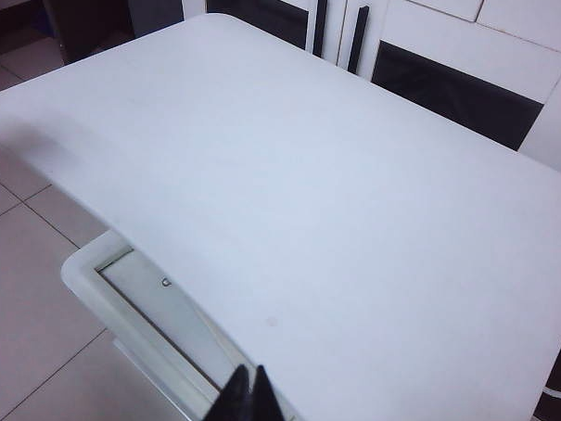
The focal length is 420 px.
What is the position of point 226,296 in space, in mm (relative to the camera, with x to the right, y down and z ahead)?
(-50, 80, 397)

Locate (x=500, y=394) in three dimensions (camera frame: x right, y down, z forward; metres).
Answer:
(0.183, 0.153, 0.350)

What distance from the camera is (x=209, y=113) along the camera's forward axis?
1.929 feet

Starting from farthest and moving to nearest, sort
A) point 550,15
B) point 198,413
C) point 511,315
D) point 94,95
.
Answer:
point 198,413, point 94,95, point 550,15, point 511,315

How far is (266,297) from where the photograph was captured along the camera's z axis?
39.9 cm

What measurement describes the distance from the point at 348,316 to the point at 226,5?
0.691 m

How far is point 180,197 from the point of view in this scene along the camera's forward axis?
0.479 metres

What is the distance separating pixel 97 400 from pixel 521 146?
108.3cm

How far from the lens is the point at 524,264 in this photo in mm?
440

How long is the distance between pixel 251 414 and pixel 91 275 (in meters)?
0.909

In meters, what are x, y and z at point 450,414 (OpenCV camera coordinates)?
(0.135, 0.163, 0.337)

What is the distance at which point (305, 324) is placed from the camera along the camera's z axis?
15.07 inches

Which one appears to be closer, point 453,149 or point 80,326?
point 453,149

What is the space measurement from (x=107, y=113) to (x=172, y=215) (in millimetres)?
213

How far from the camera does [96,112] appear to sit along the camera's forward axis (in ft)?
1.885

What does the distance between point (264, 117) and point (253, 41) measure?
8.60 inches

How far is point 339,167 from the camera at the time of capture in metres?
0.527

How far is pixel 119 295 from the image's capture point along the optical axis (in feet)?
2.882

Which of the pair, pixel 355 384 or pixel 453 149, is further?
pixel 453 149

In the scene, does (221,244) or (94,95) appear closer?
(221,244)

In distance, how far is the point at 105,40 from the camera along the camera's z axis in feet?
7.044

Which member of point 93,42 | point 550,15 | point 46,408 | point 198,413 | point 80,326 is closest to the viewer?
point 550,15

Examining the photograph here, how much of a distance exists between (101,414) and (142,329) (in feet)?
1.218
